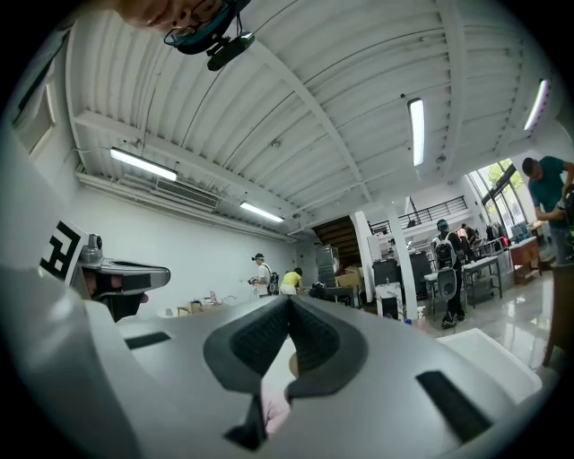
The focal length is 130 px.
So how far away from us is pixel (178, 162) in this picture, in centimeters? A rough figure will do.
Approximately 174 cm.
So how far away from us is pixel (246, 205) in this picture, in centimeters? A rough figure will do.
Approximately 258 cm.
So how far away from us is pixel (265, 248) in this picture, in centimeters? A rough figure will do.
Approximately 440 cm.
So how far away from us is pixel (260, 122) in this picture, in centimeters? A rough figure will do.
Approximately 142 cm.
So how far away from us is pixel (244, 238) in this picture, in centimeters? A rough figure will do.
Approximately 390 cm.
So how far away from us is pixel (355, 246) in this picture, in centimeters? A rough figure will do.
Approximately 428 cm.
